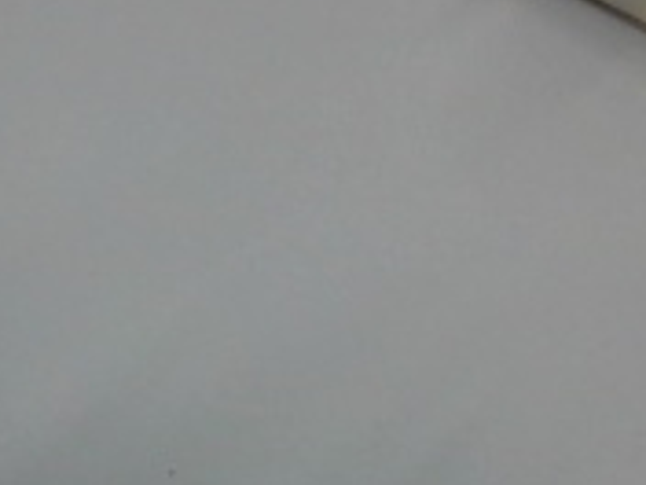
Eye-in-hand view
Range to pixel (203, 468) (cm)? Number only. 21.3
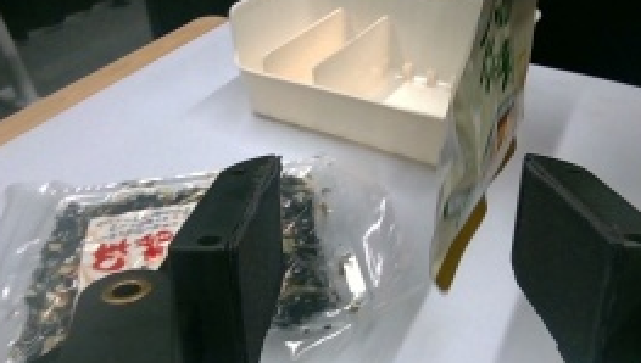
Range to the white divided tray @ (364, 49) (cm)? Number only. 49.0
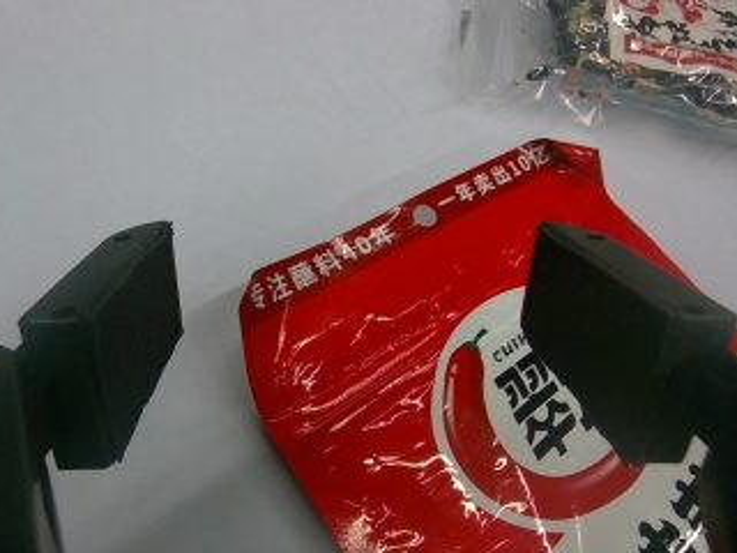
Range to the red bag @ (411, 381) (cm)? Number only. 14.1
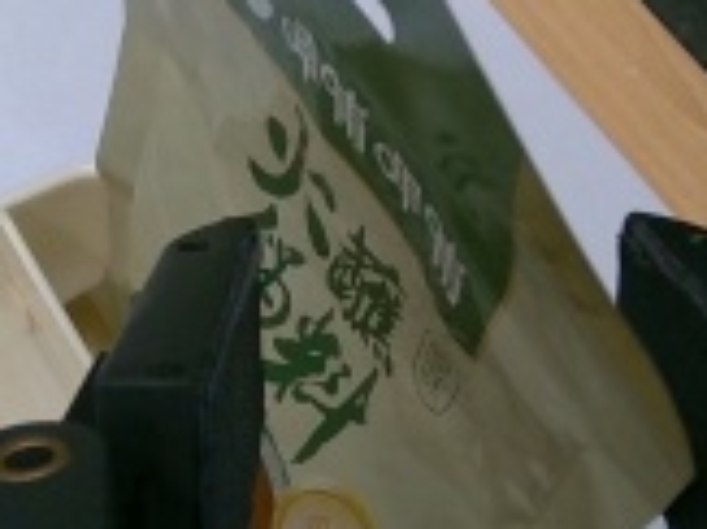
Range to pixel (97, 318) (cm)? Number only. 24.1
